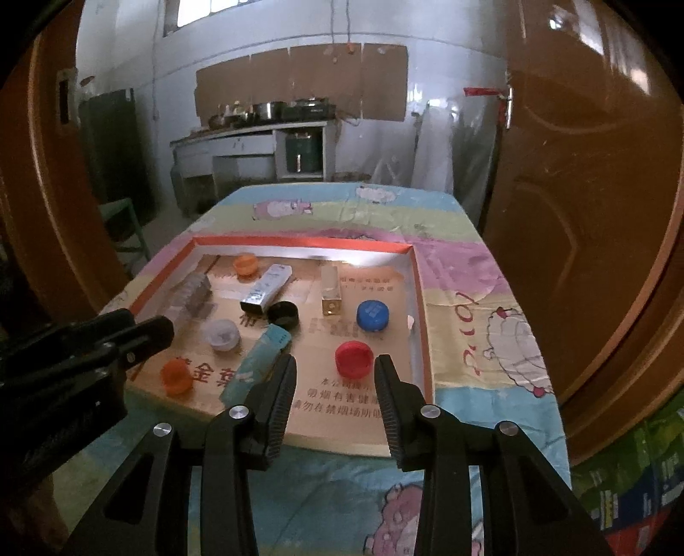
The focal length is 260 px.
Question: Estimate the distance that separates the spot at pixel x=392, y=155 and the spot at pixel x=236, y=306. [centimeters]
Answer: They're about 195.6 centimeters apart.

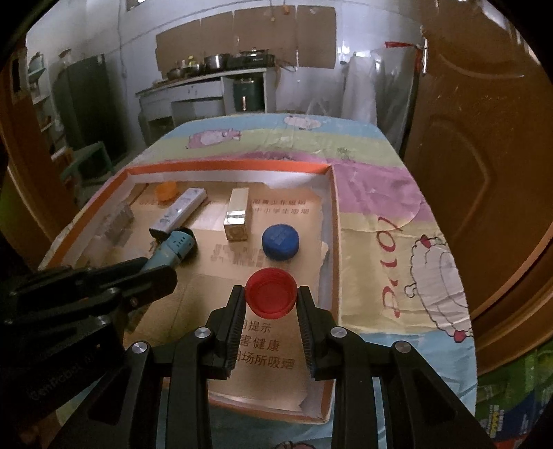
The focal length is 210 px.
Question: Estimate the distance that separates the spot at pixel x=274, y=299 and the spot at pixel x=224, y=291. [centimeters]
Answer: They're about 5.4 centimeters apart.

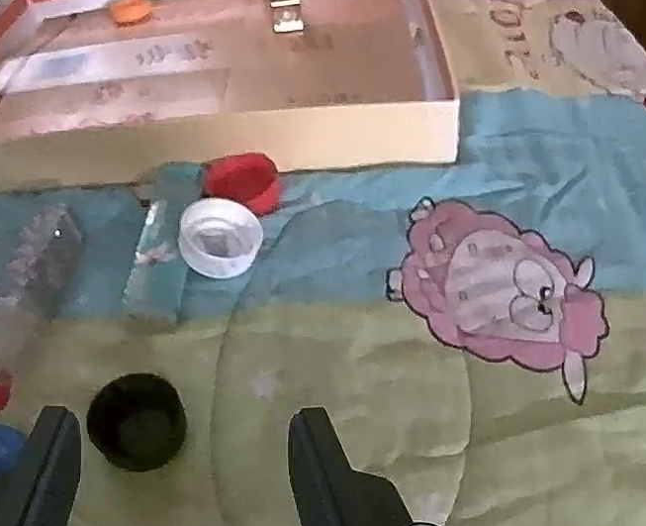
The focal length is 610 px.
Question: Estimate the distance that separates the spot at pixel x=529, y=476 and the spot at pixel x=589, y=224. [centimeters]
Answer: They're about 11.0 centimeters apart.

